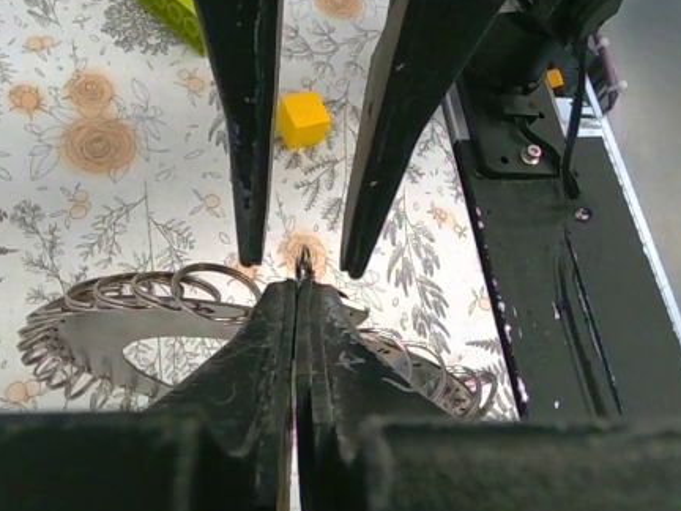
Q1. The spot at <147, 491> vs the spot at <541, 201>: is the first one nearer the camera?
A1. Yes.

Q2. Which is the closer of the two, the spot at <648, 52> or the spot at <119, 455>?
A2. the spot at <119, 455>

Q3. How far is the spot at <648, 52> located from the spot at <421, 314>?
A3. Around 335 mm.

Q4. Q: distance between the spot at <585, 272> and the spot at <147, 491>?
A4. ~450 mm

